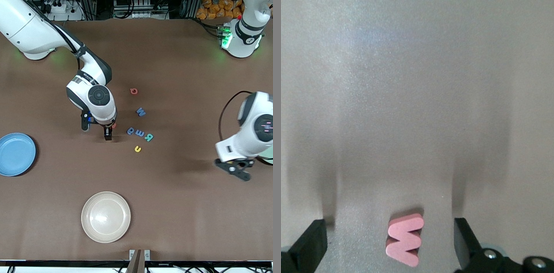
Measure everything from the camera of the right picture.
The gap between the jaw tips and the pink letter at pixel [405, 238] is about 18 mm.
